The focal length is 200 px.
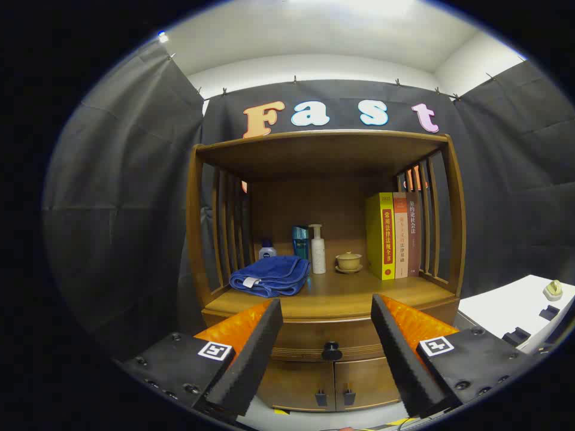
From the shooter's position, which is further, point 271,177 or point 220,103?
point 220,103

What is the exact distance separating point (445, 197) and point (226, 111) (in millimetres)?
1583

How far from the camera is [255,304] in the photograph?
1.419ft

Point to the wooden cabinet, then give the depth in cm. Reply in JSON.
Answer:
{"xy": [326, 288], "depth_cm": 52.0}

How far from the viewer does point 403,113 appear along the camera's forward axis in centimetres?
97.9

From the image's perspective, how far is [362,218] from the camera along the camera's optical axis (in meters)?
0.74

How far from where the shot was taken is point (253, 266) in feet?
1.88

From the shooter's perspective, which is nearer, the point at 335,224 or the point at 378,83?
the point at 335,224

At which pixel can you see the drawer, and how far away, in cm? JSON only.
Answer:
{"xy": [324, 336], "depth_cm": 33.1}

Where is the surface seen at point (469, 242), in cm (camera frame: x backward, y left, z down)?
(-82.4, -113.0, 18.9)

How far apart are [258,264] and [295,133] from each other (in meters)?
0.43

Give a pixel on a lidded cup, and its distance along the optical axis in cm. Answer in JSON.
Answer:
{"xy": [348, 261], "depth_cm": 64.6}

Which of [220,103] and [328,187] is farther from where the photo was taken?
[220,103]

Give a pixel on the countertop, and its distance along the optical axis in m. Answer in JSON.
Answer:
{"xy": [350, 290], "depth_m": 0.480}

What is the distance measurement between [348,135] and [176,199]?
1.04m

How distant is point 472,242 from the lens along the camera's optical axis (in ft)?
2.69

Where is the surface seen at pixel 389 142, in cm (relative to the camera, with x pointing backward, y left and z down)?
(-40.3, -24.0, -21.1)

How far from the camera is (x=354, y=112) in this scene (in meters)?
1.03

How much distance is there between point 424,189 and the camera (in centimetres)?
49.3

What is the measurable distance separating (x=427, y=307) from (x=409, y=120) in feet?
4.20

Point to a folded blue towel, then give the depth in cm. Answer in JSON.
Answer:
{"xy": [269, 276], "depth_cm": 50.4}

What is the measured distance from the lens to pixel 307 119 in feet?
3.56
